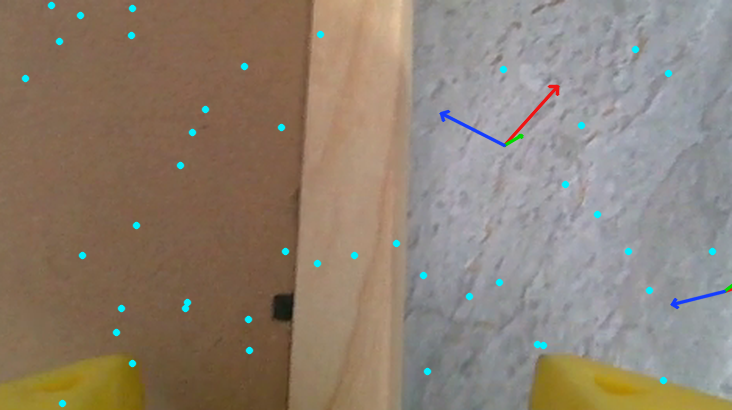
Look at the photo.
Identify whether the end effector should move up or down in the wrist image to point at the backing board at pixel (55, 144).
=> The answer is up.
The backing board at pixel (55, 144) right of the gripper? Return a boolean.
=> false
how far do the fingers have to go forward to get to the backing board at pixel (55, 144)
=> Approx. 5.2 centimeters.
